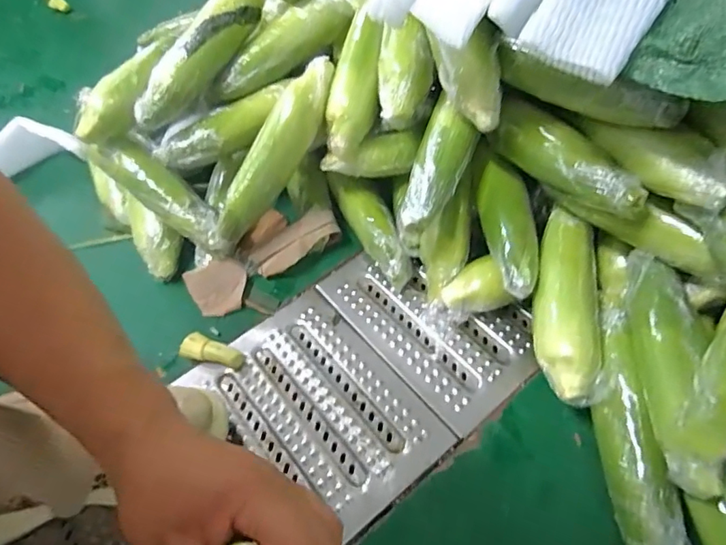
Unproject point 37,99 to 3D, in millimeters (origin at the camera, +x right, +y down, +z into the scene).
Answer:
(-592, -314, 898)

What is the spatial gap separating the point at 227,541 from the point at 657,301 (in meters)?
0.388

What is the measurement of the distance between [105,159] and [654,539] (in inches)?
26.19

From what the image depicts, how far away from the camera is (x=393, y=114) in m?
0.503

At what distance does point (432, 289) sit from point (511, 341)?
0.102m

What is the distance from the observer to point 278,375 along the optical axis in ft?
1.781

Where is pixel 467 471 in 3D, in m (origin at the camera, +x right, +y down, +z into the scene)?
(0.099, 0.189, 0.468)

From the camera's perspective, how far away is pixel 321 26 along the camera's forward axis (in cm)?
59.6

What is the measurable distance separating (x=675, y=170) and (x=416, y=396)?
0.308 meters

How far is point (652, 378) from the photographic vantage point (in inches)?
15.96

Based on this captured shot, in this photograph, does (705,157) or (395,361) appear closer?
(705,157)

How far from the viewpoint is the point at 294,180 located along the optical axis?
25.93 inches

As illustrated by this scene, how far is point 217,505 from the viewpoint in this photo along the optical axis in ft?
0.804

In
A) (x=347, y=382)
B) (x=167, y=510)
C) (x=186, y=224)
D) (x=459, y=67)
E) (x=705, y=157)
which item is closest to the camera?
(x=167, y=510)

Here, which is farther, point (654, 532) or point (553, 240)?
point (553, 240)

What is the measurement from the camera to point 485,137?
55.2 cm

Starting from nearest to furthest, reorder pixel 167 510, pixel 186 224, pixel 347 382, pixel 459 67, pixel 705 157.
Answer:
pixel 167 510 < pixel 705 157 < pixel 459 67 < pixel 347 382 < pixel 186 224

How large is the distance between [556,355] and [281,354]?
0.290 m

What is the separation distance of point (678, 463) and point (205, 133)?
56.7cm

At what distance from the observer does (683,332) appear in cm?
39.8

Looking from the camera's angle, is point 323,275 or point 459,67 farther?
point 323,275

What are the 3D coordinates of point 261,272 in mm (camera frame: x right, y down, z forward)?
(-126, 0, 616)

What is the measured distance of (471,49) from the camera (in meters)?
0.460
